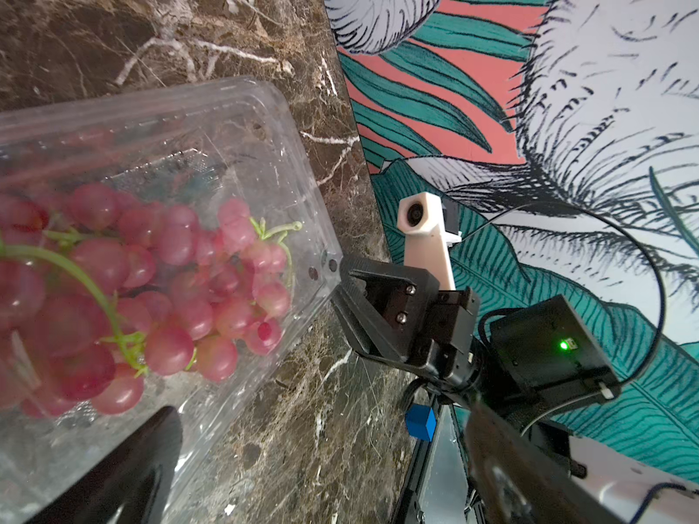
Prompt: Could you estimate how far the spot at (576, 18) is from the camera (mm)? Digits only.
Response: 313

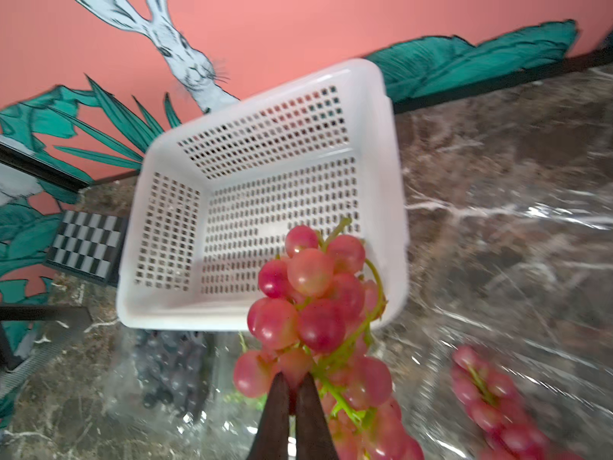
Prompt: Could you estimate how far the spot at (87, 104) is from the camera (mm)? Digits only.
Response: 419

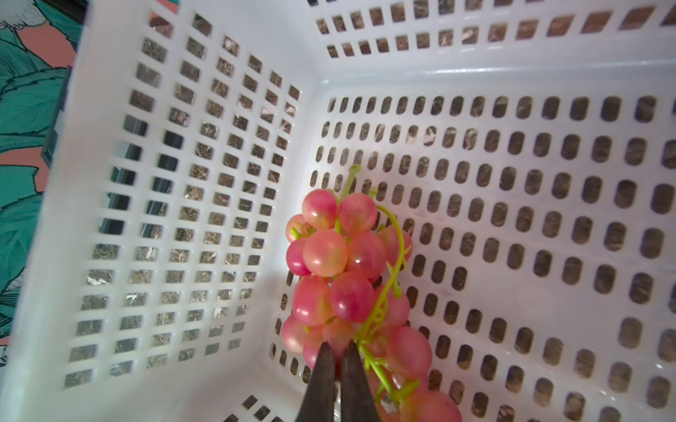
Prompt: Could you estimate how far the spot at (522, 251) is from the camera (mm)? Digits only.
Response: 102

